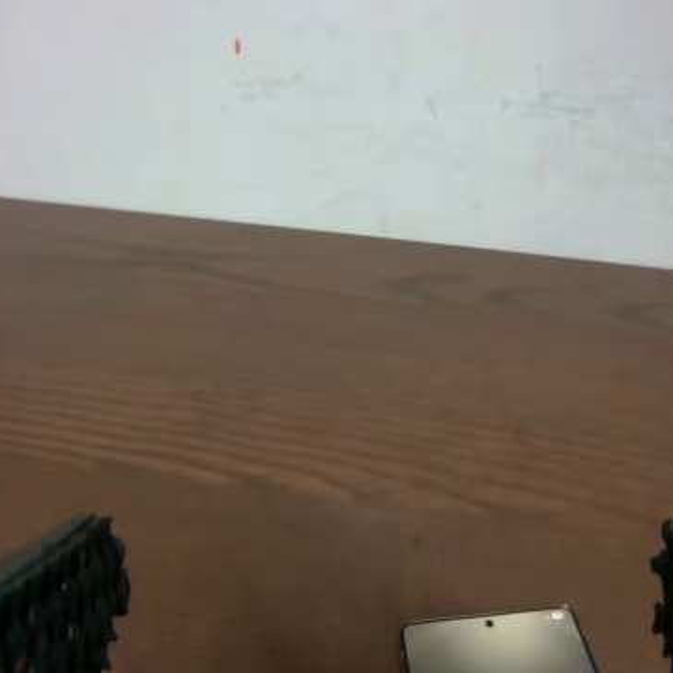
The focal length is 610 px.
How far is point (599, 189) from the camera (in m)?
0.579
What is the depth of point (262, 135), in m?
0.578
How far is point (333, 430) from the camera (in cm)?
36.4
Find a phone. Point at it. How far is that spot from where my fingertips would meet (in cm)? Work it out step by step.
Where the fingertips would meet: at (399, 552), depth ≈ 9.5 cm
Phone: at (531, 642), depth ≈ 24.8 cm
Ahead = object depth − fingertip depth = 24.8 − 9.5 = 15.3 cm
Right of the fingertips ≈ 5.3 cm
Down from the fingertips ≈ 9.1 cm
Total distance = √(ahead² + right² + down²) = √(15.3² + 5.3² + 9.1²) = 18.6 cm
